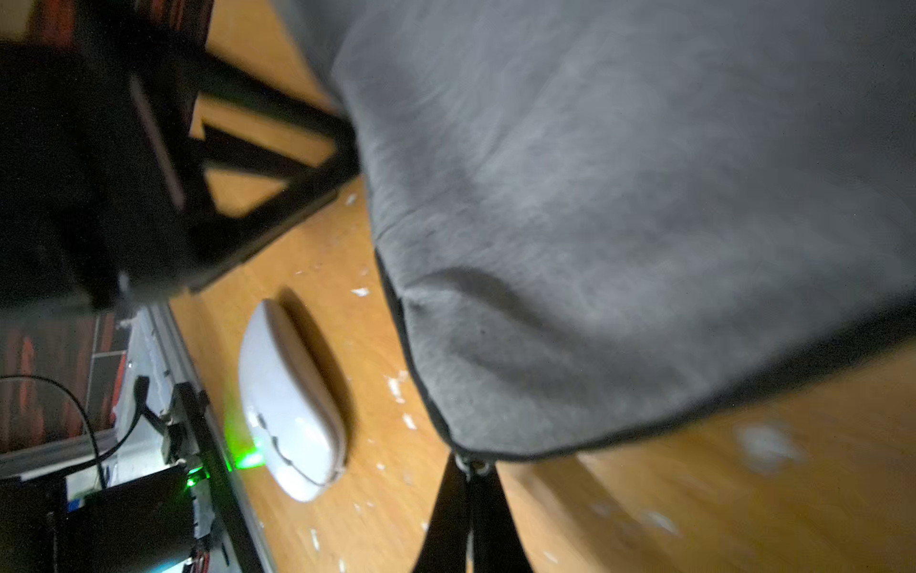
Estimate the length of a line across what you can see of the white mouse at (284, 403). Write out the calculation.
Actual size ≈ 9.6 cm
Endpoints: (246, 329), (327, 487)
Size in pixels = √((327 - 246)² + (487 - 329)²) = 178 px
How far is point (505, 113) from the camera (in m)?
0.083
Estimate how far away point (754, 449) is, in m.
0.074
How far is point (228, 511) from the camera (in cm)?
23.4
